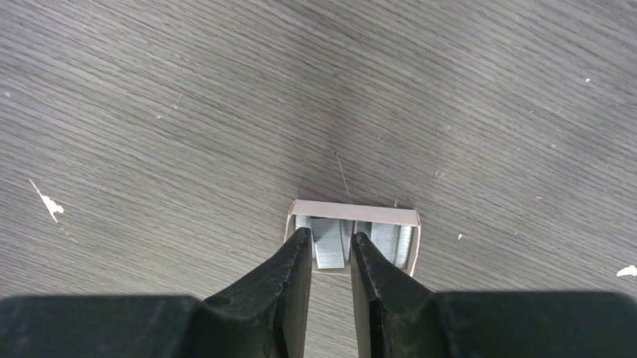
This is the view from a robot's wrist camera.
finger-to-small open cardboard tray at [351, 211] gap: 15 mm
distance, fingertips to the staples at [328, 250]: 12 mm
